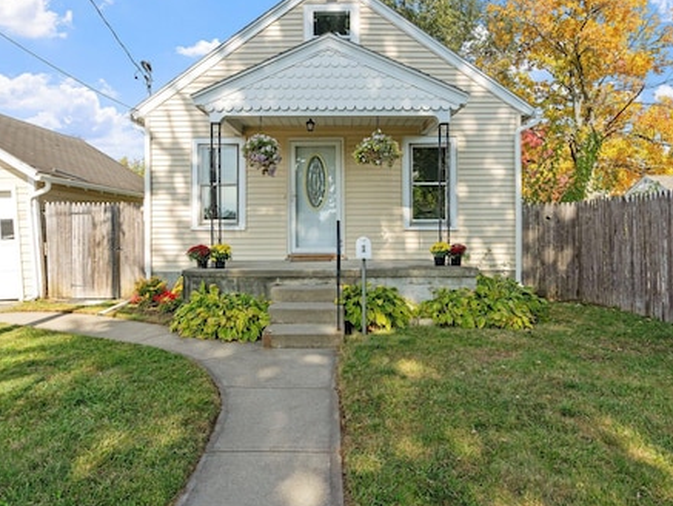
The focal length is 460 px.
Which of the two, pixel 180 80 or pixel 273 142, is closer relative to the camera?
pixel 273 142

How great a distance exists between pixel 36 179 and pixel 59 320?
377 centimetres

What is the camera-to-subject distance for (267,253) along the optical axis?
9140mm

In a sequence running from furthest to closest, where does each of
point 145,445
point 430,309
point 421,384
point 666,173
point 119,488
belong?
point 666,173 > point 430,309 > point 421,384 > point 145,445 > point 119,488

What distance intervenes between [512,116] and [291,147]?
442 cm

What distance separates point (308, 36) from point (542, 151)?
809 centimetres

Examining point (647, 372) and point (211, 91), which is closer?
point (647, 372)

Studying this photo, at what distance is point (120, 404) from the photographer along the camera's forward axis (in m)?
3.79

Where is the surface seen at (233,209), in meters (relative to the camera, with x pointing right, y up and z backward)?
(-2.06, 0.88, -9.15)

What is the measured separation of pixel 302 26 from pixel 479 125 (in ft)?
13.4

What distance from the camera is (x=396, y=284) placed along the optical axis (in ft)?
23.7

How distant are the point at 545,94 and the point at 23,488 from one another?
19.3 meters

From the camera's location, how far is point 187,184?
29.7ft

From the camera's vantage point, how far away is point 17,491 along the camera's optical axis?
2.57 meters

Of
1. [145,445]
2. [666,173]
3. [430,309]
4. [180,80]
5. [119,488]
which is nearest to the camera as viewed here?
[119,488]

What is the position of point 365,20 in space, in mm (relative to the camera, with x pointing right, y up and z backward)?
(595, 4731, -9250)

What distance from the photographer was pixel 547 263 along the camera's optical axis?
10.1 m

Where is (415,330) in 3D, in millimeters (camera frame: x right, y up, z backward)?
(1077, -1059, -6416)

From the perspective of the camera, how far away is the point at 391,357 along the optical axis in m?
5.12

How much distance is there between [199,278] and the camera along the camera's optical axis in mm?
7219

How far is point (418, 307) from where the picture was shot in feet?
23.3

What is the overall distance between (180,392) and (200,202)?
564 centimetres

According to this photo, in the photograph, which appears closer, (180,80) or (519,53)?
(180,80)
